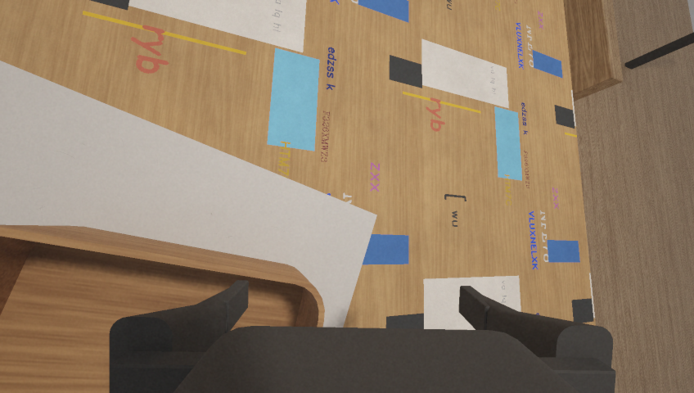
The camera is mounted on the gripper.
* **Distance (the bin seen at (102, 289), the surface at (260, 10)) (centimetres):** 27
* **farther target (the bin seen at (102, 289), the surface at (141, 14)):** surface at (141, 14)
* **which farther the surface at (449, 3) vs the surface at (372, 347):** surface at (449, 3)
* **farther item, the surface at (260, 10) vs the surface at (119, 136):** surface at (260, 10)
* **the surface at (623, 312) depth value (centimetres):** 174
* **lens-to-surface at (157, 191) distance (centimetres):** 20
